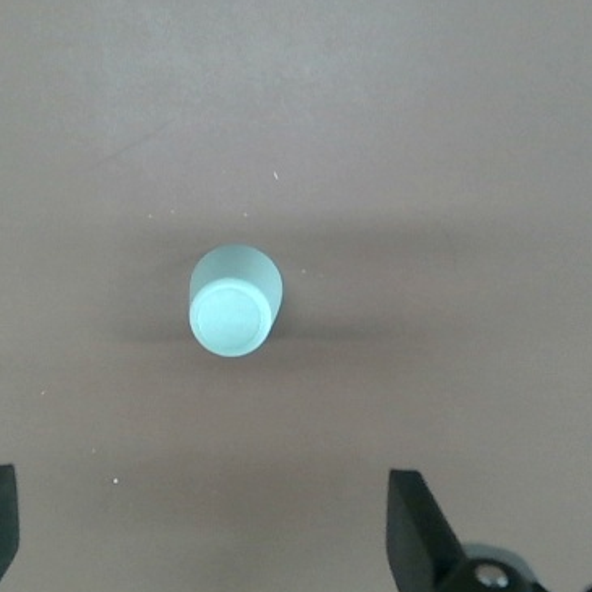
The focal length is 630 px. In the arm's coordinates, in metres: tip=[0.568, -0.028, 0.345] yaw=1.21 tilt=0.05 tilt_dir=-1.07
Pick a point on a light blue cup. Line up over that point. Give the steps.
Light blue cup: pixel (237, 284)
Going straight down, the gripper lands at: (244, 280)
Offset right in the image ≈ -0.005 m
Offset up in the image ≈ -0.002 m
Image right, in the arm's axes = (cos(yaw), sin(yaw)) = (cos(1.21), sin(1.21)) = (0.353, 0.936)
Image up, in the arm's axes = (-sin(yaw), cos(yaw)) = (-0.936, 0.353)
Move = offset right × image right + offset up × image up = -0.005 × (0.353, 0.936) + (-0.002) × (-0.936, 0.353) = (0.000, -0.005) m
Target = tip + move = (0.568, -0.028) + (0.000, -0.005) = (0.568, -0.033) m
Distance to move = √(0.000² + (-0.005)²) = 0.005 m
Lined up before moving (within 0.02 m)? 0.005 < 0.02, so yes
